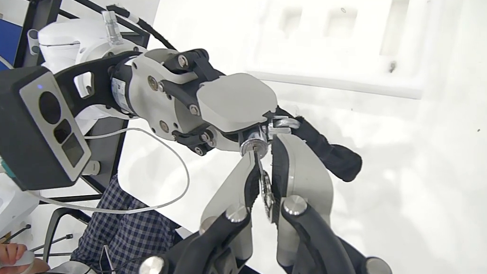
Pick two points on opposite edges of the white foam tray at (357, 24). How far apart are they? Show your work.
Physical span ~ 30.4 cm
Opposite edges: (261, 5), (438, 27)
Span in pixels = sqrt((438 - 261)**2 + (27 - 5)**2) = 178 px
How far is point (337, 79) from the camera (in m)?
0.360
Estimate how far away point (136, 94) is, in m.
0.196
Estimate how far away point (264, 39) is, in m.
0.424
